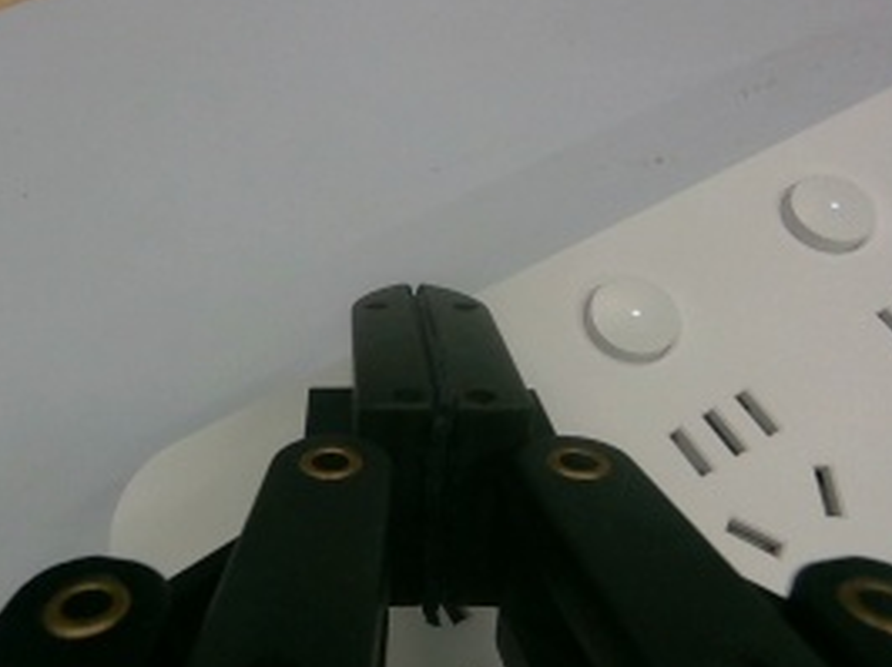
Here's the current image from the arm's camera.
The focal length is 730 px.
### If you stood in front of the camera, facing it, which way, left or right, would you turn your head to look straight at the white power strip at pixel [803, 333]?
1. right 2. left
2. left

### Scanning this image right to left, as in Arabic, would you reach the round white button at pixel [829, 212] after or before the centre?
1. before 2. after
1. before

